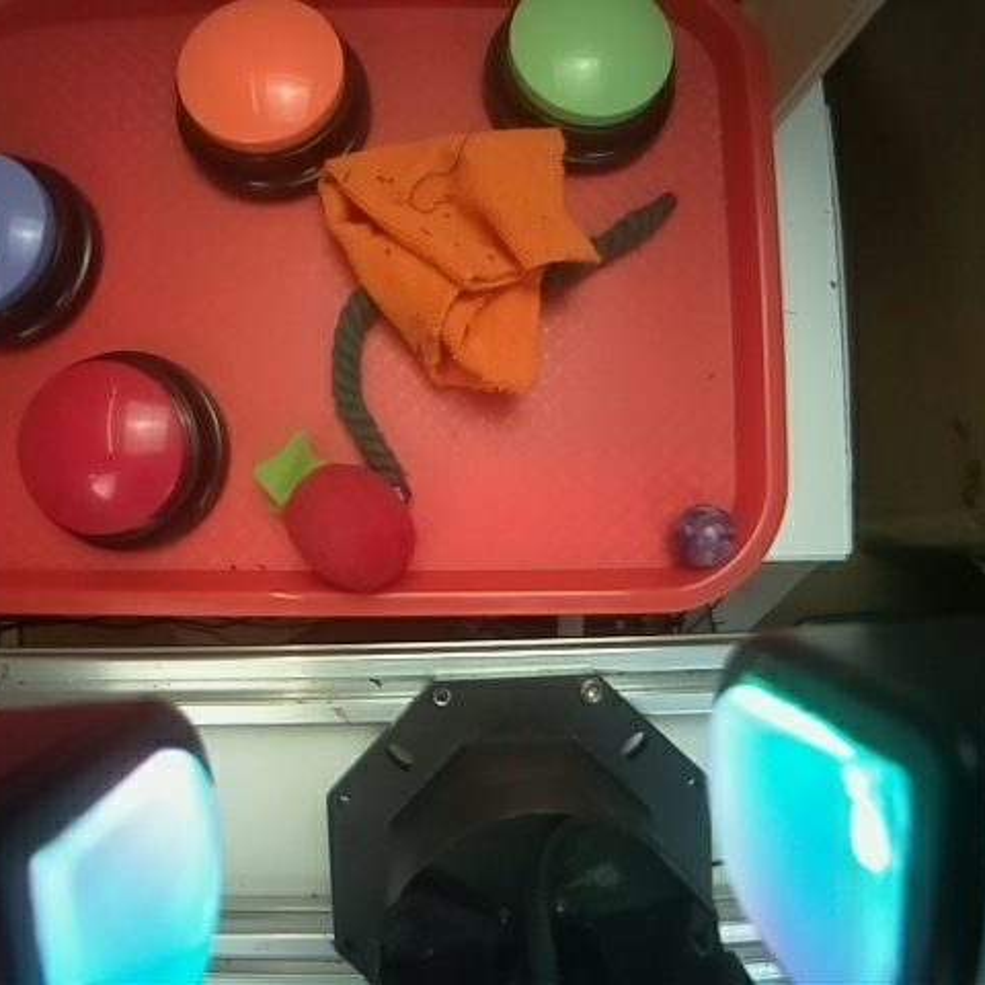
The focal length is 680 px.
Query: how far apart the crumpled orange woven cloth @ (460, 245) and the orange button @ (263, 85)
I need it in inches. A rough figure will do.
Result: approx 4 inches
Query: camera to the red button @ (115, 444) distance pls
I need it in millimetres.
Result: Approximately 270 millimetres.
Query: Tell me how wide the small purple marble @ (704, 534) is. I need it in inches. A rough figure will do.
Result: Around 1 inch across.
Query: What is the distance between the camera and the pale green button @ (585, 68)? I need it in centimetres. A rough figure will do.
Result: About 27 centimetres.
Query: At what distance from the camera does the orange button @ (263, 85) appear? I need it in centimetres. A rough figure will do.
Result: It's roughly 27 centimetres from the lens.
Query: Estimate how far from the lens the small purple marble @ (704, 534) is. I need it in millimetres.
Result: Somewhere near 286 millimetres.
